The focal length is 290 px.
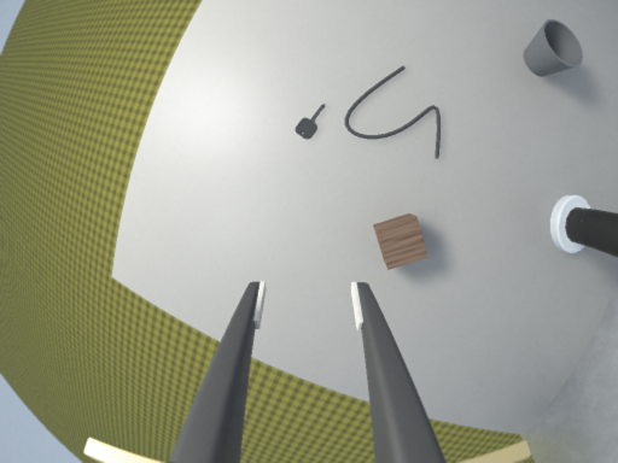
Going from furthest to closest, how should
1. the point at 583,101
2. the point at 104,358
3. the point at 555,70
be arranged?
the point at 104,358 → the point at 583,101 → the point at 555,70

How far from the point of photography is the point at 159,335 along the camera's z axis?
1.463 m

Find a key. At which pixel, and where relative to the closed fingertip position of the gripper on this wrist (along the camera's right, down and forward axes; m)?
(308, 125), offset (-0.001, -0.165, 0.249)

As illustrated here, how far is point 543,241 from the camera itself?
339 mm

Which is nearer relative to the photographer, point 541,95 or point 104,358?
point 541,95

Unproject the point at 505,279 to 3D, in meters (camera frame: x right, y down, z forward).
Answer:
(0.292, 0.071, 0.357)

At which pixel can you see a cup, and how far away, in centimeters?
[560,44], 24.8 centimeters

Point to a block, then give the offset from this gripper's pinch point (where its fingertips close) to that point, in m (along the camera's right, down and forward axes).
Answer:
(401, 240), offset (0.108, -0.013, 0.203)

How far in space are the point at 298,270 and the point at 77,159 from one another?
1883 mm

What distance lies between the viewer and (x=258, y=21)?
361mm

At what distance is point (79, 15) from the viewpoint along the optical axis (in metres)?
1.307

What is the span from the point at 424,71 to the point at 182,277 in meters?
0.481

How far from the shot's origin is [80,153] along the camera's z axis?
1411 mm

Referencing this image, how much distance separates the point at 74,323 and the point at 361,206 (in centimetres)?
236.1

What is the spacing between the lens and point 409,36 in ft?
1.093

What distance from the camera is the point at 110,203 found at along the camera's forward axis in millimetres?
1406

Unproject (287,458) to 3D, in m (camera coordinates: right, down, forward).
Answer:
(-0.137, 1.475, 1.462)

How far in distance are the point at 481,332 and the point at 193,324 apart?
46.4cm

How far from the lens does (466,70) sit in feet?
1.074

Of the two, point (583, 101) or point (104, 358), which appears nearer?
point (583, 101)
